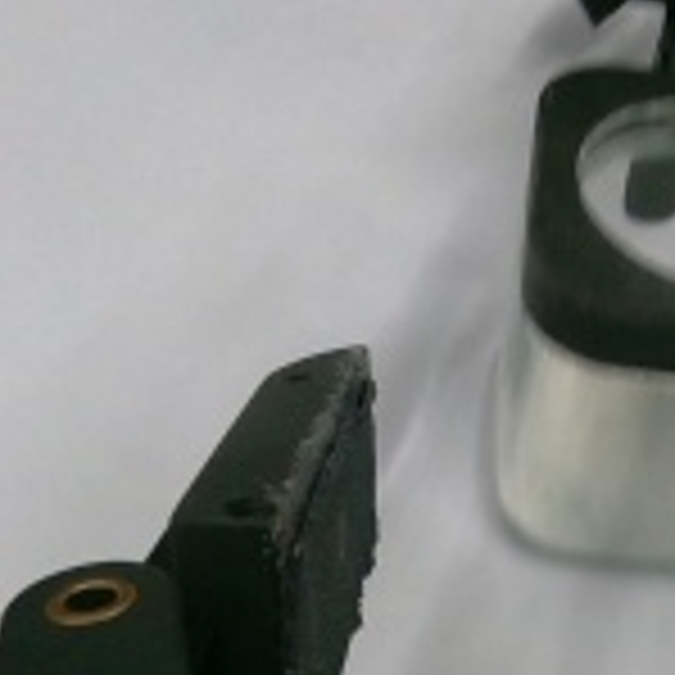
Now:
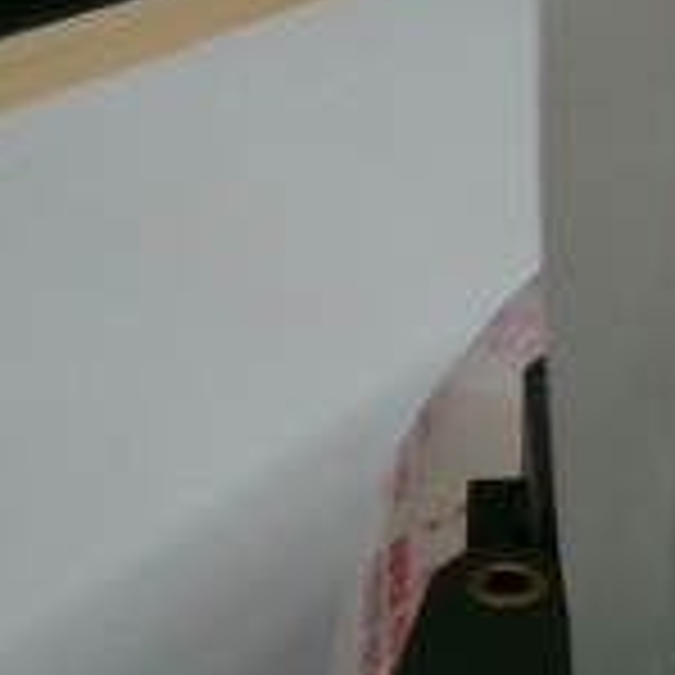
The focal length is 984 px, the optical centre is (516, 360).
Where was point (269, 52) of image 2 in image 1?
out of view
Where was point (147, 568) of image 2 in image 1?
out of view
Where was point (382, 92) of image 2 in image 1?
out of view
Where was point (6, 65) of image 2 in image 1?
out of view
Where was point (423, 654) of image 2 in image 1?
on the gripper
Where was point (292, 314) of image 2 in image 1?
out of view
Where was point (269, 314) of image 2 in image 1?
out of view
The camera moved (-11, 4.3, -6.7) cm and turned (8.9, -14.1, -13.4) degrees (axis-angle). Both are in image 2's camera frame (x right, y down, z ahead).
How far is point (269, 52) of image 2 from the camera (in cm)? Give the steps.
Same point in image 1: out of view, so can't triangulate
Depth by eye ≈ 42.9 cm
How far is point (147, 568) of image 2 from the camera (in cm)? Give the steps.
Same point in image 1: out of view, so can't triangulate
Depth by eye ≈ 22.4 cm
